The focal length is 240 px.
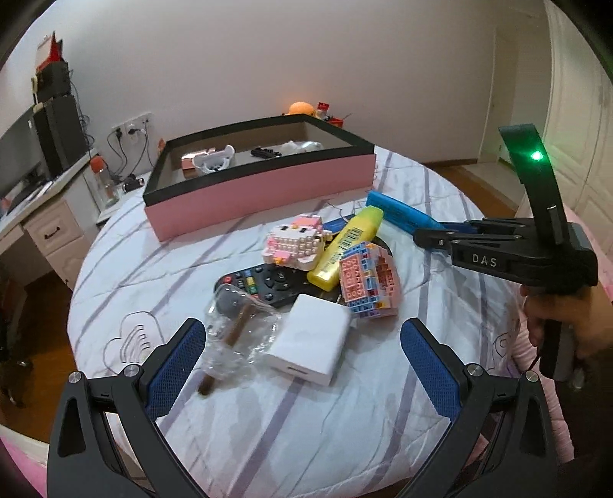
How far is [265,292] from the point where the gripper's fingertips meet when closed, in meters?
0.049

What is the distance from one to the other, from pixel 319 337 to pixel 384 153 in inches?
15.28

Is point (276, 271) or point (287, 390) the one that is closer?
point (287, 390)

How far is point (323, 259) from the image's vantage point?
173 mm

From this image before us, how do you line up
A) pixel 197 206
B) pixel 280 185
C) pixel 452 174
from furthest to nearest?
pixel 452 174 → pixel 280 185 → pixel 197 206

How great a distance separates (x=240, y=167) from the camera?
22.7 cm

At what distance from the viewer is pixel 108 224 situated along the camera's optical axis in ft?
0.876

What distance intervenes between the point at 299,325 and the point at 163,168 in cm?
31.9

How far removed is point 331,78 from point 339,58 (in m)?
0.161

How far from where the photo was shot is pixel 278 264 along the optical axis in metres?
0.165

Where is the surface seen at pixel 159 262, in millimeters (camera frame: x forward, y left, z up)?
(207, 141, -11)

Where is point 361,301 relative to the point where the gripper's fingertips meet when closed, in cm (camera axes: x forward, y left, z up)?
(1.2, -3.8, 0.4)

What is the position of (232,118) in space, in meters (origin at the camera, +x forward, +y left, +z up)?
(1.156, 0.391, 0.765)

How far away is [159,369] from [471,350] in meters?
0.186

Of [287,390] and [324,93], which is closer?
[287,390]

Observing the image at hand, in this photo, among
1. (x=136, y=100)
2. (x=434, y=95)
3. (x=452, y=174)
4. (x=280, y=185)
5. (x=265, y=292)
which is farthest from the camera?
(x=452, y=174)

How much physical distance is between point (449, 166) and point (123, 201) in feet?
9.710

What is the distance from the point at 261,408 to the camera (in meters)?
0.115

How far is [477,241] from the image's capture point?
0.140 metres

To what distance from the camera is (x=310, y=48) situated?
1020 millimetres

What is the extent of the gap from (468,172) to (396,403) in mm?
2919

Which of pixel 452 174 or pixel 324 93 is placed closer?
pixel 324 93

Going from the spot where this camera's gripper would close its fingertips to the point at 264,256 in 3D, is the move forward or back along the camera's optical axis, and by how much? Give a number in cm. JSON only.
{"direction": "forward", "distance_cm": 4.3}

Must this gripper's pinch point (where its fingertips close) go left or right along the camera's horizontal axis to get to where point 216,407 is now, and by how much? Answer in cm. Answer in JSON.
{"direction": "left", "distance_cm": 5.1}

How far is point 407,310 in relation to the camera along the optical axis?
0.161m

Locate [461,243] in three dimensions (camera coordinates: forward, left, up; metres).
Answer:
(0.141, -0.115, 0.006)

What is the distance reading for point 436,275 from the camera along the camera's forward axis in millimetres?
184
